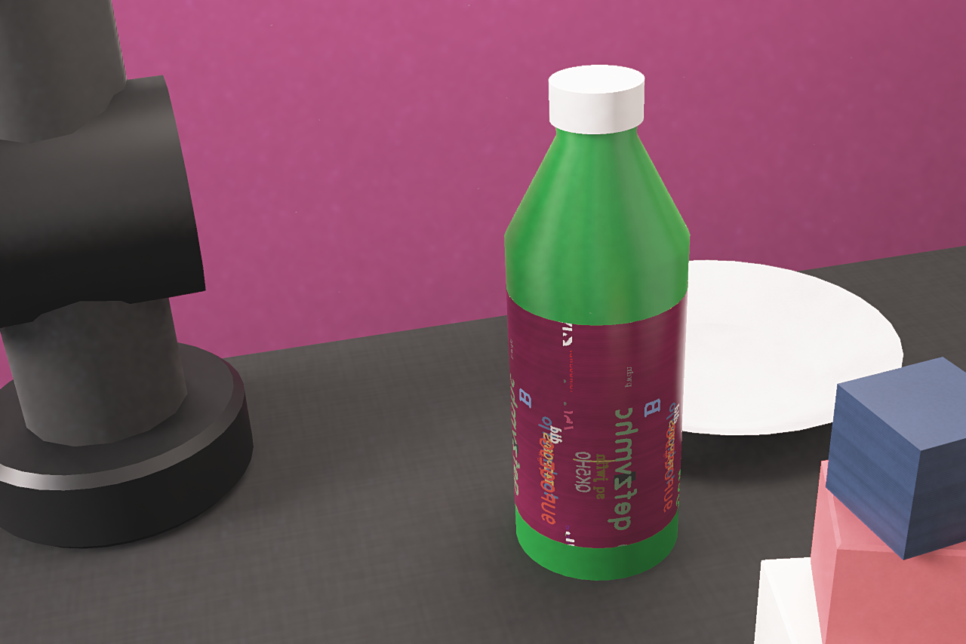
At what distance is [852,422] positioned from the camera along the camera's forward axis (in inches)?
9.99

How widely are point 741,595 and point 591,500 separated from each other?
0.212 ft

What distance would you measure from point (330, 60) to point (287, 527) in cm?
37.2

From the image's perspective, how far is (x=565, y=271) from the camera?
0.370 metres

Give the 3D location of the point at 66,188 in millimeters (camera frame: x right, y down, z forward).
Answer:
(-144, -46, 404)

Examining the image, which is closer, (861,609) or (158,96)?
(861,609)

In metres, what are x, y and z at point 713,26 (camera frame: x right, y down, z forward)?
(0.155, -0.199, 0.789)

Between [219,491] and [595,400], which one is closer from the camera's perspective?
[595,400]

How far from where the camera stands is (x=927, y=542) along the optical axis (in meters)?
0.246

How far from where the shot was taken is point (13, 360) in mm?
450

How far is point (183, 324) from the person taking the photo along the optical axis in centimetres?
80.0

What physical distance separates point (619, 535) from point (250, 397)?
21.0 cm

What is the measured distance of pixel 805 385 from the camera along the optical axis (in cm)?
52.9

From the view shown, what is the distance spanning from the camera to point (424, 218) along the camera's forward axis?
80.5cm

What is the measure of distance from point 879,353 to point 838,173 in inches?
14.67

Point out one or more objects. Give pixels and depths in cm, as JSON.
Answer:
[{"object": "bottle", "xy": [597, 338], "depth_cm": 37.8}]

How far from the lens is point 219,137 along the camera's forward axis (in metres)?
0.746

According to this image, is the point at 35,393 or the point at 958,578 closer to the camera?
the point at 958,578
